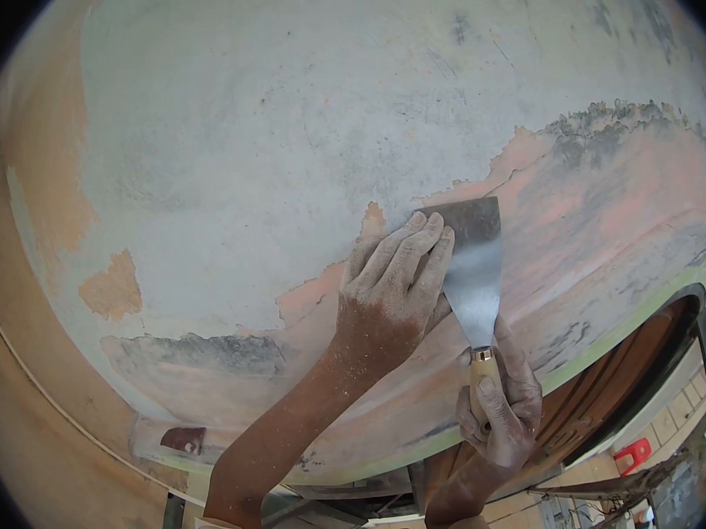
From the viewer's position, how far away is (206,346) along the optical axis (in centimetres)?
29.1

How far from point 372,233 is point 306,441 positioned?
204 millimetres

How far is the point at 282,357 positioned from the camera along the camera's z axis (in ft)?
0.980

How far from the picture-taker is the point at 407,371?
12.46 inches

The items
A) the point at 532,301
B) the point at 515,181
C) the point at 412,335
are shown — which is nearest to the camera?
the point at 412,335

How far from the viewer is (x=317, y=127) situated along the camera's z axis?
0.179 m

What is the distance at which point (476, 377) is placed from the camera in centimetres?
18.3

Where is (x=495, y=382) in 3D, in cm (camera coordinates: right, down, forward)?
(11.0, 9.1, 17.5)

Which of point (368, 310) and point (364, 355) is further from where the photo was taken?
point (364, 355)

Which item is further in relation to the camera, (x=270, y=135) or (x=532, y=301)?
(x=532, y=301)

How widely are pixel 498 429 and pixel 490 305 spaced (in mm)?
99

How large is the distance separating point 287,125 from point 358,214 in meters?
0.090

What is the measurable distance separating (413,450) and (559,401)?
0.777 meters

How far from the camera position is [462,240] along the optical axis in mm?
202

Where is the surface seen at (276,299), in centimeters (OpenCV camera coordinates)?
(-7.4, 3.4, 25.6)

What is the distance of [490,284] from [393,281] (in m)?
0.084

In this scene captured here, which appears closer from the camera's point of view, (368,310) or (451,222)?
(368,310)

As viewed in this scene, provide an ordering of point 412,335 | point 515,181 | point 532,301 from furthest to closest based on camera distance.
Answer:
point 532,301 > point 515,181 > point 412,335

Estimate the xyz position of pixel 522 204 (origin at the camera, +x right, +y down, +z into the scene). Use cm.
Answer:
(15.4, -5.7, 20.9)

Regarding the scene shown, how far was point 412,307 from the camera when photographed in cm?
17.2

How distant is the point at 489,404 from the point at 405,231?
14.7 centimetres

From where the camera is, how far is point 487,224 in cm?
19.8

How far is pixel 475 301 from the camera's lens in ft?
0.642
